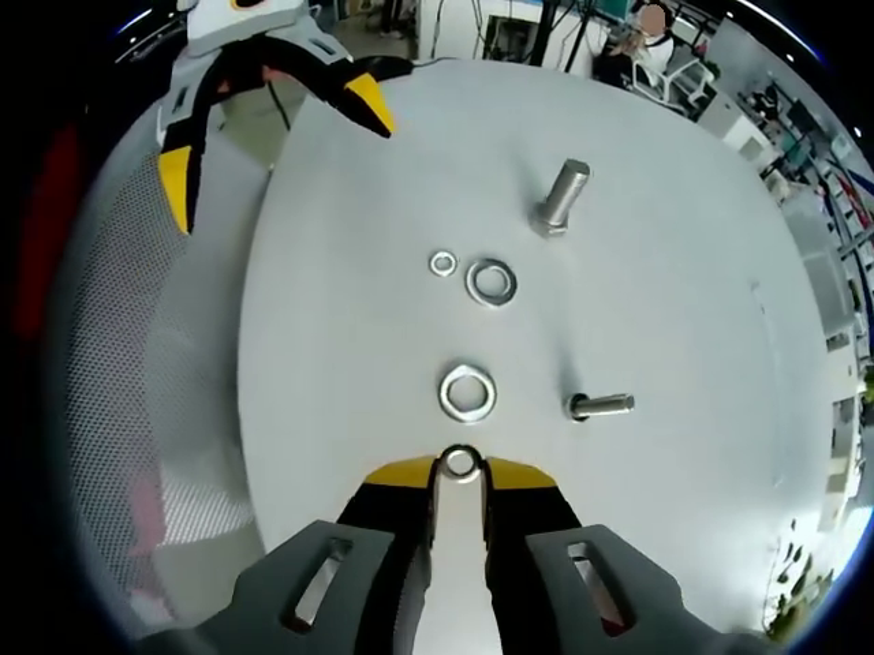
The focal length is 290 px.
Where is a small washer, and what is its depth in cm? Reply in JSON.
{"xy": [474, 415], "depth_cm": 16.8}
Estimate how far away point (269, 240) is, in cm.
20.0
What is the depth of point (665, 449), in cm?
16.6
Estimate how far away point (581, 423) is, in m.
0.170
